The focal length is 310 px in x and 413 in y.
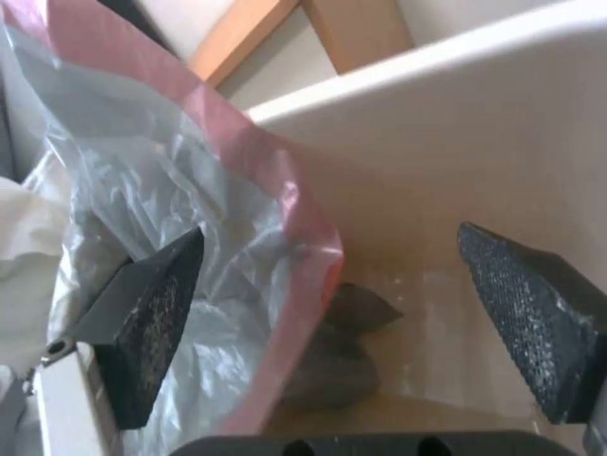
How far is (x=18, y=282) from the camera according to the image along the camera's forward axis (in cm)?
38.2

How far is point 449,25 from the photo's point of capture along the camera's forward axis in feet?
1.972

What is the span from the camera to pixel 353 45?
359 millimetres

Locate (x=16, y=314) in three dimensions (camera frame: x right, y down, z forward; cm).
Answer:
(-36.5, 8.3, 38.4)

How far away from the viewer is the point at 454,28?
60.0 centimetres

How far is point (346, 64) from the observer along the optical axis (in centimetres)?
33.7

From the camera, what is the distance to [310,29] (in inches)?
12.74

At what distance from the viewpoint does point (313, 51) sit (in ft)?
1.098

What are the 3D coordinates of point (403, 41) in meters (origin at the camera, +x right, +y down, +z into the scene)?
(0.182, -0.255, 0.562)

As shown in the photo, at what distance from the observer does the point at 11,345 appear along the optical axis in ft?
1.252

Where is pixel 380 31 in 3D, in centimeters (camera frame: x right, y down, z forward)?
(11.3, -21.9, 45.9)

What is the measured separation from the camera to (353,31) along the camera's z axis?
0.369 metres
